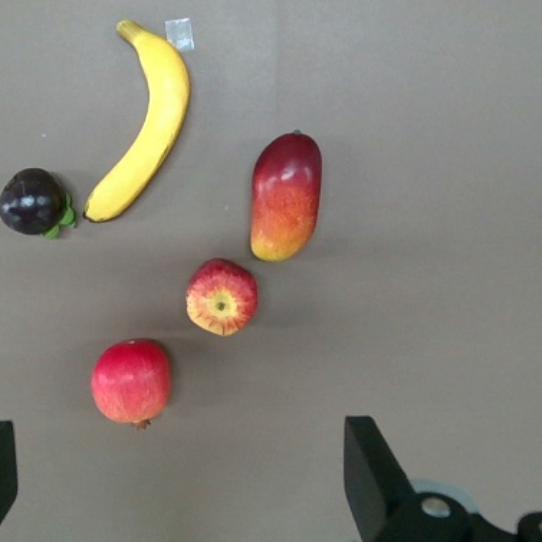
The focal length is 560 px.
Input: In this image, should the gripper shift left or right to narrow the gap between itself and the pomegranate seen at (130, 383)? Answer in JSON.
Output: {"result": "left"}
Input: To reach the banana, does the red apple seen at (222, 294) need to go left or right, judging by the image? Answer in JSON.
Output: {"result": "left"}
Input: Considering only down and up in the image, which one backs the gripper off from the banana? Answer in JSON.
Output: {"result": "down"}
Input: Does a forward move of 70 cm take the gripper's fingertips past the banana? Answer in JSON.
Output: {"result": true}
Input: In the camera image, is the red apple up or down from the pomegranate? Answer in JSON.
Output: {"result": "up"}
